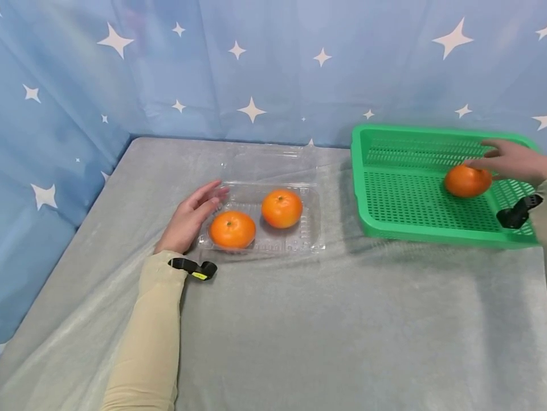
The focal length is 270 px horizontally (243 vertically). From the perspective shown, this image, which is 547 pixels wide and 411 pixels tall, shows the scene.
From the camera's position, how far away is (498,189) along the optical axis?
1.786ft

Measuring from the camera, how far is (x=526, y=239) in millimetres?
383

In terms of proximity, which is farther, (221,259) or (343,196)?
(343,196)

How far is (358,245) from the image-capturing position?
494 mm

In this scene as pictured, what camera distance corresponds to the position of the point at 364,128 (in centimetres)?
52.7

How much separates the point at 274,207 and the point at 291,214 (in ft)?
0.11

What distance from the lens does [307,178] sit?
58.7 centimetres

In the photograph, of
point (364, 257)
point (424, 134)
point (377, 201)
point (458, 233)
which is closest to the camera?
point (458, 233)

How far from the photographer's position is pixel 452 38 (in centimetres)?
45.2

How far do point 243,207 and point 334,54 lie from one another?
356mm

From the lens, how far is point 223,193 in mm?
519

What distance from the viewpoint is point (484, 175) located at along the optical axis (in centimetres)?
50.3

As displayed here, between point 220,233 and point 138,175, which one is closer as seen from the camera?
point 220,233

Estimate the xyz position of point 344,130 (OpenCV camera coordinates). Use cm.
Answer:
(16.2, -19.0, 61.5)

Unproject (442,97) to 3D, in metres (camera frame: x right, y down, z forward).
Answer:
(0.338, -0.240, 0.536)

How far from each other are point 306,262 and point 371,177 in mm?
264

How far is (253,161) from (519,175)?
1.532ft

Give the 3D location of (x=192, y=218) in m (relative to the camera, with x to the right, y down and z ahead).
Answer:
(-0.135, 0.024, 0.450)

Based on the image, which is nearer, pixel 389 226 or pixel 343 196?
pixel 389 226

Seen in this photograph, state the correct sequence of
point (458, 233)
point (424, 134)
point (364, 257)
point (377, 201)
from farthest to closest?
point (424, 134), point (377, 201), point (364, 257), point (458, 233)

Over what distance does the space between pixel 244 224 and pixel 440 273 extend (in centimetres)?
35.0

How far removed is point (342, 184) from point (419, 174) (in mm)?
172

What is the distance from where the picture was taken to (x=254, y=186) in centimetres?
54.4
